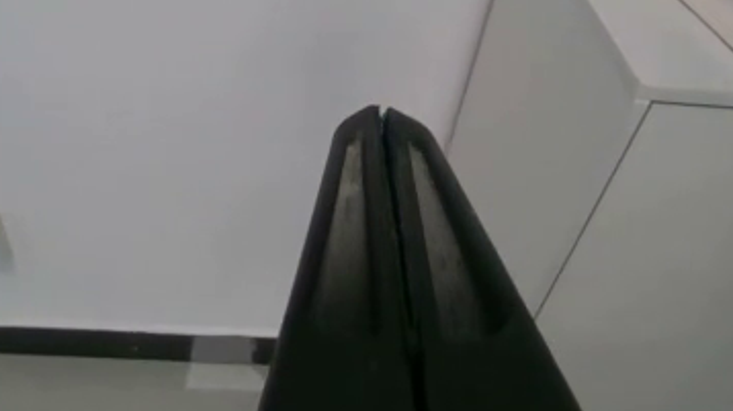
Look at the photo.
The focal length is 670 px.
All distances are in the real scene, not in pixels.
Straight-line distance, point (191, 191) to point (531, 162): 36.2 centimeters.
Along the camera's viewing axis, point (232, 43) is 55.5 centimeters out.
In this image, the depth of point (295, 142) is roughly 63.8 centimeters.
